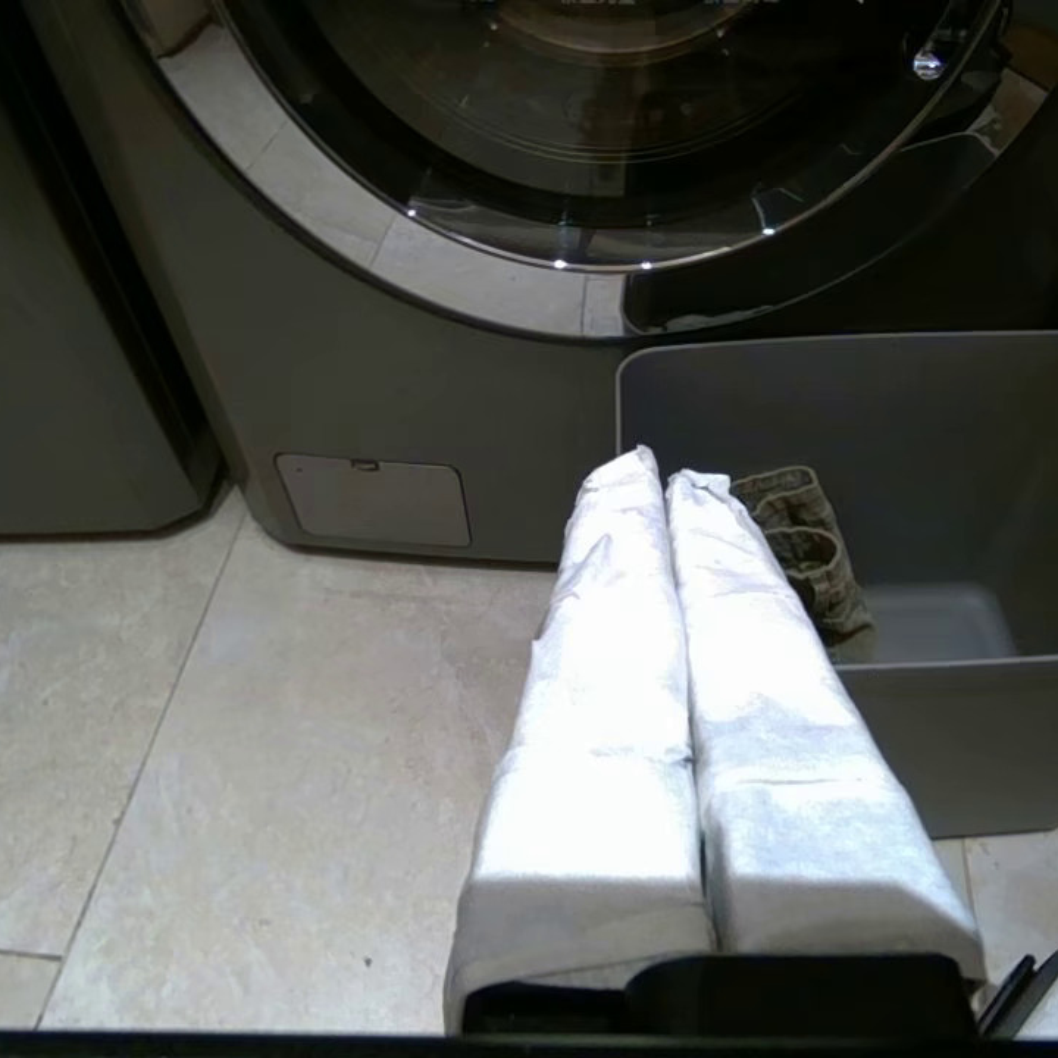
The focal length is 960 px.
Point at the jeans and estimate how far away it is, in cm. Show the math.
Pixel: (808, 544)
Edges: (768, 471), (864, 630)
Apparent span = sqrt((864 - 768)^2 + (630 - 471)^2) = 186 px
Actual span: about 13.8 cm
Distance = focal length * actual span / apparent span = 960 * 13.8 / 186 = 71.2 cm
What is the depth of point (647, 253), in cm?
59.3
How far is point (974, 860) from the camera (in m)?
0.714
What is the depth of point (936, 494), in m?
0.756
